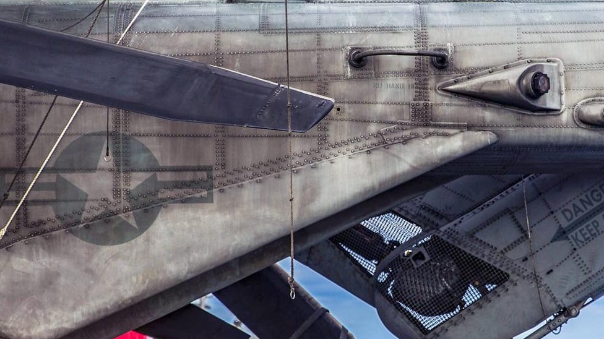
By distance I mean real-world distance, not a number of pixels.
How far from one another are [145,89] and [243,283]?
442 centimetres

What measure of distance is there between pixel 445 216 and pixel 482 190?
1.70ft

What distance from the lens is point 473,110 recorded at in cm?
1043

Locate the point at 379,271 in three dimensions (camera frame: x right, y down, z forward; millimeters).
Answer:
(876, 1148, 11899)

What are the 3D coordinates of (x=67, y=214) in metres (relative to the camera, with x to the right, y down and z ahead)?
(-2.24, 0.43, 10.26)

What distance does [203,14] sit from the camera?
1085 centimetres

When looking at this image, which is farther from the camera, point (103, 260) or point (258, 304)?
point (258, 304)

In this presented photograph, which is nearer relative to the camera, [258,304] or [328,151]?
[328,151]

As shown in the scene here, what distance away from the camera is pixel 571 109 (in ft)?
34.5

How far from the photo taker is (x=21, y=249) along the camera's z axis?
10188 millimetres

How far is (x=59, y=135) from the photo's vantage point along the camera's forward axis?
1035 centimetres

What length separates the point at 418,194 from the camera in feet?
35.9

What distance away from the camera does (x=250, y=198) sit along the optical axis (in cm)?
1033

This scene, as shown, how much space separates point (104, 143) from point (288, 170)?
180 cm

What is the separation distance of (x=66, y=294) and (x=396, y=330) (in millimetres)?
3791

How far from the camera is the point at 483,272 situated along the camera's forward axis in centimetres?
1166

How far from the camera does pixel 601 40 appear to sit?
10690 millimetres

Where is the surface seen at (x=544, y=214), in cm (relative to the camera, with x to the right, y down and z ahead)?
(271, 51, 1172)

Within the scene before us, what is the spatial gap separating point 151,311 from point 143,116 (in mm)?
1968

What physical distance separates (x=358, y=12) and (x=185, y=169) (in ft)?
7.82
